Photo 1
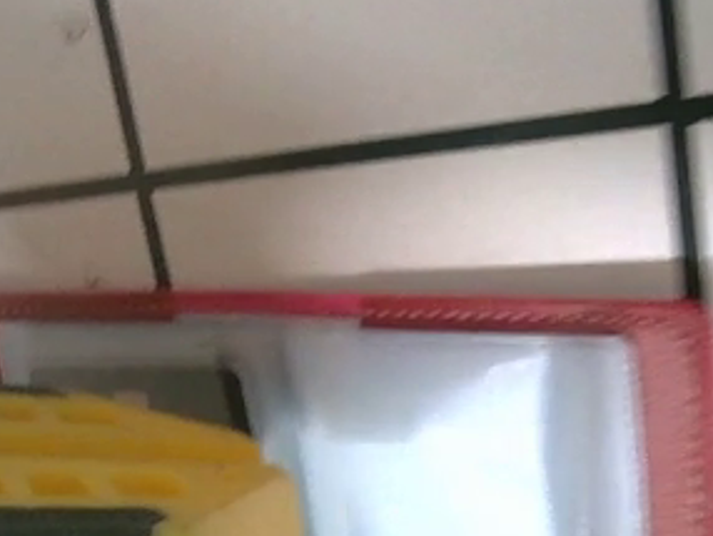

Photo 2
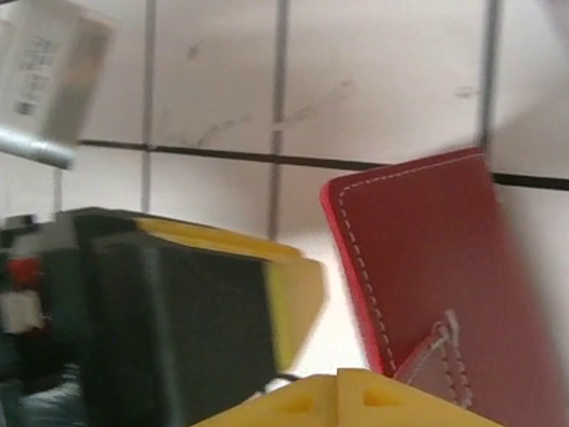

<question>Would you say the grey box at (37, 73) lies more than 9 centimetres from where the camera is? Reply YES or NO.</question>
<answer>YES</answer>
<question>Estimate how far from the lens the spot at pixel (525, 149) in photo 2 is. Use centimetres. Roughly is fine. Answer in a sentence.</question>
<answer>The distance from the camera to the spot at pixel (525, 149) in photo 2 is 19 centimetres.</answer>
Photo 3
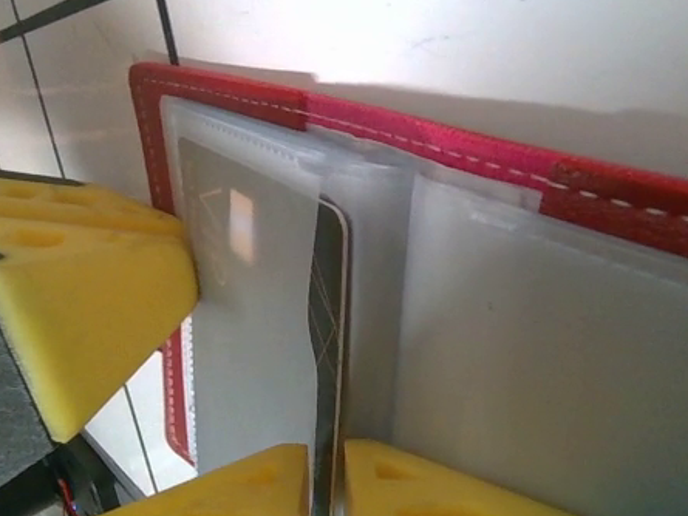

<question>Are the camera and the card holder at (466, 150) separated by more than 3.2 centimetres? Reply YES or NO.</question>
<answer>YES</answer>
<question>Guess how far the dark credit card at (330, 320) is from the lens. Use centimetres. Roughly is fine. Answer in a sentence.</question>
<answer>The picture puts the dark credit card at (330, 320) at a depth of 9 centimetres.</answer>
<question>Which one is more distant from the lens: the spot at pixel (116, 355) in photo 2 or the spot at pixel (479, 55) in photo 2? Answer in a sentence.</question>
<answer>Between the spot at pixel (116, 355) in photo 2 and the spot at pixel (479, 55) in photo 2, the object deeper in the scene is the spot at pixel (479, 55) in photo 2.</answer>
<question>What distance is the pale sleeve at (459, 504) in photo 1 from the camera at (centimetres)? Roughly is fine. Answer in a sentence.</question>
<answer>The pale sleeve at (459, 504) in photo 1 is at a depth of 17 centimetres.</answer>
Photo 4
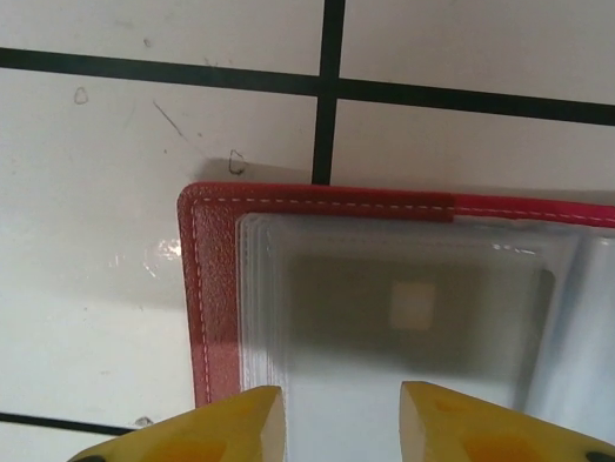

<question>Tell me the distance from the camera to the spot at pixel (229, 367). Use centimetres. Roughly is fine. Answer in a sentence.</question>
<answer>The spot at pixel (229, 367) is at a depth of 11 centimetres.</answer>
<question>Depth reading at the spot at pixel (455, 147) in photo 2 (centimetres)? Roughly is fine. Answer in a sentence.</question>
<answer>Measured from the camera, the spot at pixel (455, 147) in photo 2 is 21 centimetres away.</answer>
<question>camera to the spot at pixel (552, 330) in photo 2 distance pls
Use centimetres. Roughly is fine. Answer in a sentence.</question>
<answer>The spot at pixel (552, 330) in photo 2 sits 19 centimetres from the camera.</answer>
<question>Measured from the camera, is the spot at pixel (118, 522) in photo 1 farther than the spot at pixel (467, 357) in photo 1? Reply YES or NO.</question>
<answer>NO</answer>
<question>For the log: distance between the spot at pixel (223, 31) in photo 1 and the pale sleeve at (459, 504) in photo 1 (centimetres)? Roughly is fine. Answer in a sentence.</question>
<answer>A straight line from the spot at pixel (223, 31) in photo 1 to the pale sleeve at (459, 504) in photo 1 would be 9 centimetres long.</answer>
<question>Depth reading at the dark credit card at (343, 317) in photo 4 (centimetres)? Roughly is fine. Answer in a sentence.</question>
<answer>The dark credit card at (343, 317) in photo 4 lies at roughly 11 centimetres from the camera.</answer>
